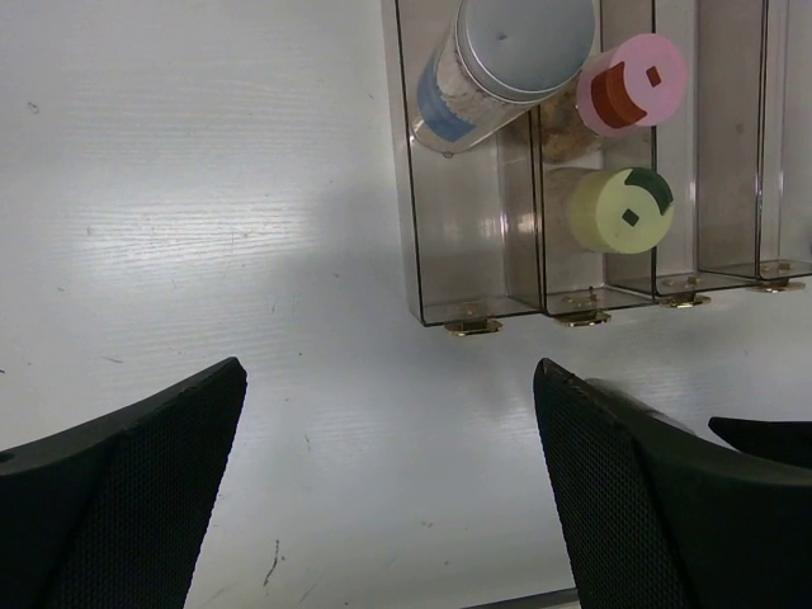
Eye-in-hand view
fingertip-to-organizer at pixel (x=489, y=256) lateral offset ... right 6.7 centimetres
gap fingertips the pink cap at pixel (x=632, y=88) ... 21.2 centimetres
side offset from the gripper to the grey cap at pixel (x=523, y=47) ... right 5.3 centimetres
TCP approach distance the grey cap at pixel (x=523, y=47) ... 13.2 centimetres
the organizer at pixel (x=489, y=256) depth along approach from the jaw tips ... 18.7 centimetres
